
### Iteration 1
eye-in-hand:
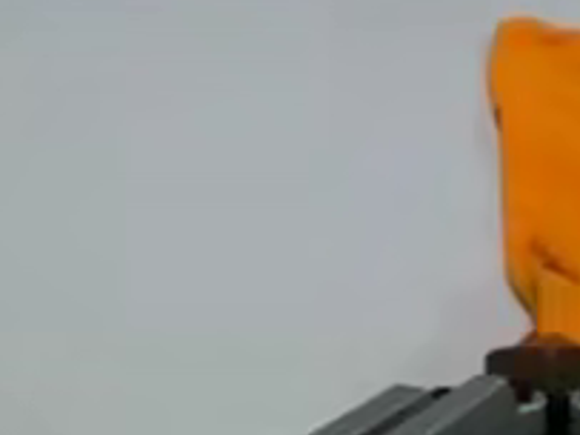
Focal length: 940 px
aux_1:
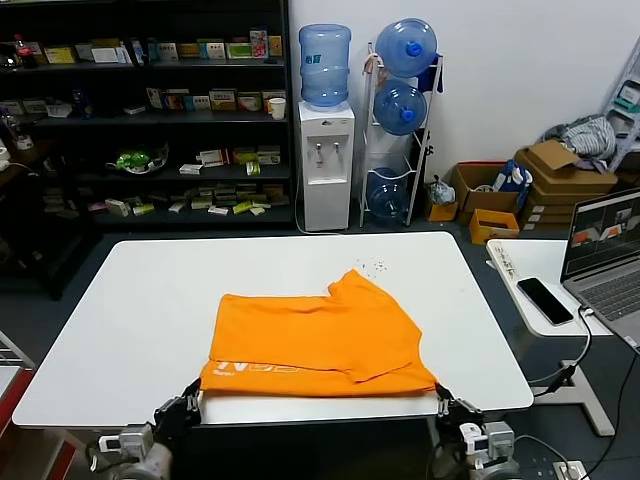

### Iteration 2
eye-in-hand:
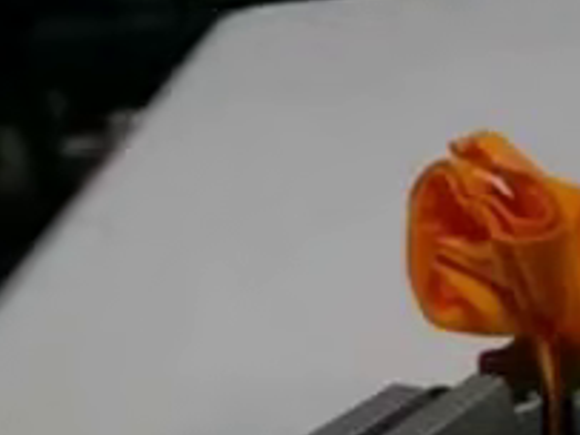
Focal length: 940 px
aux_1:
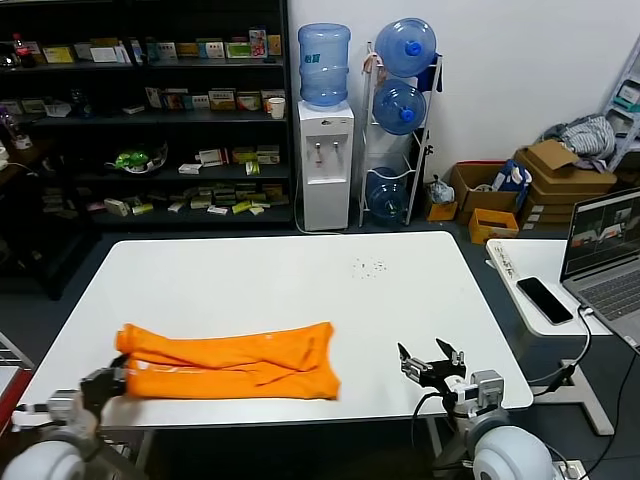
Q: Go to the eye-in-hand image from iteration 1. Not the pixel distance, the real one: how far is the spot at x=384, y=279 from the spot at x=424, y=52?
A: About 16.9cm.
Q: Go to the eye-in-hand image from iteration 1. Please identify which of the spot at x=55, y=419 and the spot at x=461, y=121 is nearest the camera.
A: The spot at x=55, y=419.
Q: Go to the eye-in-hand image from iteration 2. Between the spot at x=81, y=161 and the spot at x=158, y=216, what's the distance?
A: About 163.4cm.
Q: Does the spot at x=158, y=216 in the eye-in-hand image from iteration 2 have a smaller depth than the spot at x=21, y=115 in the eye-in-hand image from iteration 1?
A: No.
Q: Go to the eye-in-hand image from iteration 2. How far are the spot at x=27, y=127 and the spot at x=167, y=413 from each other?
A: About 169.1cm.
